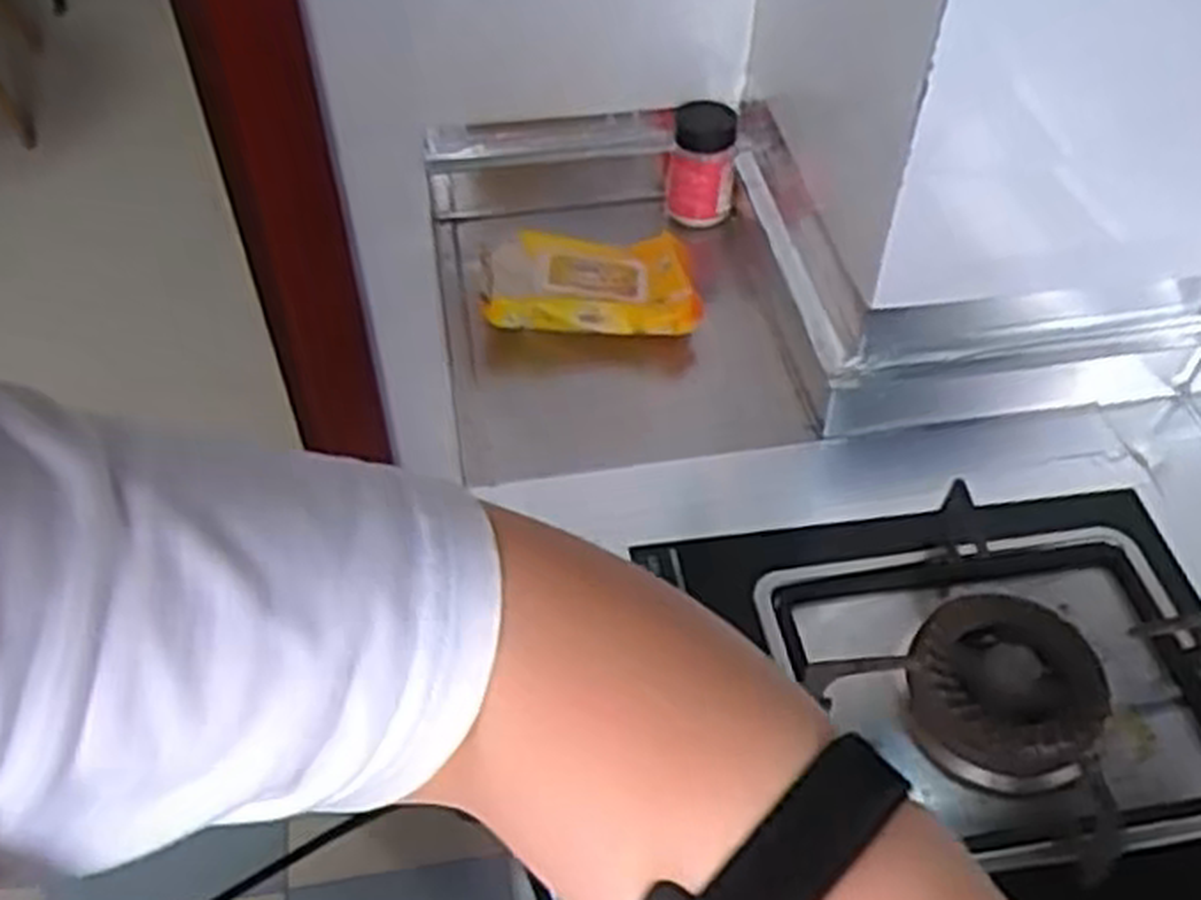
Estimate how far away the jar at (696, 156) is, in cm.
100.3
